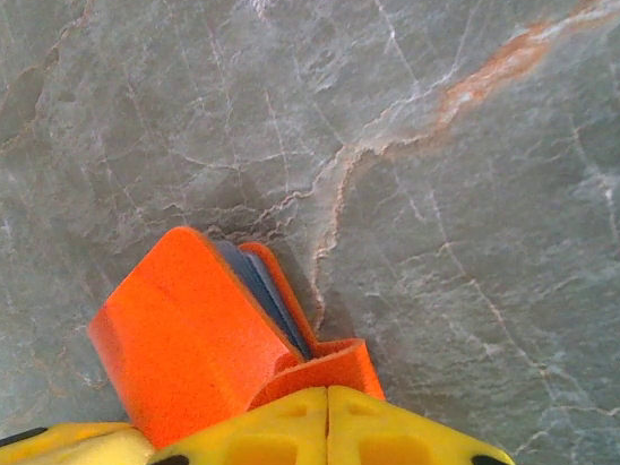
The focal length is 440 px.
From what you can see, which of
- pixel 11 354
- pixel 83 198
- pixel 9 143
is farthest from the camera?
pixel 11 354

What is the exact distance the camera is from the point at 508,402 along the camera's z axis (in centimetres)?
8.1

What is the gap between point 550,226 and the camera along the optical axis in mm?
73

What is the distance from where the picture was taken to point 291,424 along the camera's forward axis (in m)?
0.073

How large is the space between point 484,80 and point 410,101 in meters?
0.014

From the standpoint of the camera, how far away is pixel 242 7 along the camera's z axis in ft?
0.335

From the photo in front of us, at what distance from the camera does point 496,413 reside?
3.27 inches

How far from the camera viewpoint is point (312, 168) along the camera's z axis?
98 mm

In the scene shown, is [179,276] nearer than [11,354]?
Yes

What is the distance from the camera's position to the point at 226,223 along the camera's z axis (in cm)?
11.5

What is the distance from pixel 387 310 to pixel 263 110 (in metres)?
0.053

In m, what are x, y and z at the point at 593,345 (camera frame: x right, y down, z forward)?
(0.048, 0.019, 0.072)

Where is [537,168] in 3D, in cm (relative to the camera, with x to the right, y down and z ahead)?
(3.8, -1.1, 7.3)

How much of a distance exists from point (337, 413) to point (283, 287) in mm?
37

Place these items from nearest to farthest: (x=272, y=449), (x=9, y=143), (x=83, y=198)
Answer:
(x=272, y=449) → (x=83, y=198) → (x=9, y=143)

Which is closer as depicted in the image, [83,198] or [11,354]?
[83,198]

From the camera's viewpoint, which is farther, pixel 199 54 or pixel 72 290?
pixel 72 290

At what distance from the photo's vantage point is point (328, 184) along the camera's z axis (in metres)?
0.096

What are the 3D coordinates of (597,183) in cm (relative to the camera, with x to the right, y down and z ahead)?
(4.6, -0.8, 6.8)

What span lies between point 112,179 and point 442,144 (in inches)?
4.09

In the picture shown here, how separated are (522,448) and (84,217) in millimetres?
144

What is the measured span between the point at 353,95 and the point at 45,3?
0.384ft

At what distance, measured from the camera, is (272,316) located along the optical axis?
0.100m
